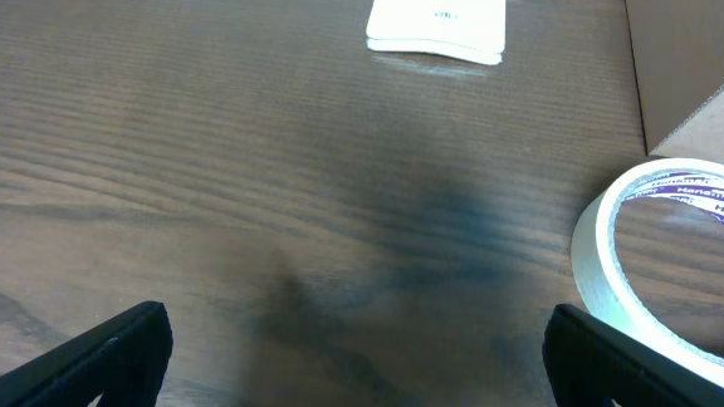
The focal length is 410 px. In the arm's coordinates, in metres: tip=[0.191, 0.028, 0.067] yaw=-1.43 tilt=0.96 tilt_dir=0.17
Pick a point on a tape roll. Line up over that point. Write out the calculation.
Tape roll: at (693, 181)
Spot straight below the gripper: (357, 360)
Offset right in the picture ≈ 0.149 m
Offset up in the picture ≈ 0.072 m
Picture right, in the arm's axes = (cos(yaw), sin(yaw)) = (cos(-1.43), sin(-1.43)) = (0.140, -0.990)
Picture up, in the arm's axes = (-sin(yaw), cos(yaw)) = (0.990, 0.140)
Move = offset right × picture right + offset up × picture up = 0.149 × (0.140, -0.990) + 0.072 × (0.990, 0.140) = (0.092, -0.137) m
New position = tip + move = (0.191, 0.028) + (0.092, -0.137) = (0.283, -0.109) m
Distance to move = √(0.092² + (-0.137)²) = 0.165 m
Lined up already (within 0.02 m)? 0.165 ≥ 0.02, so no
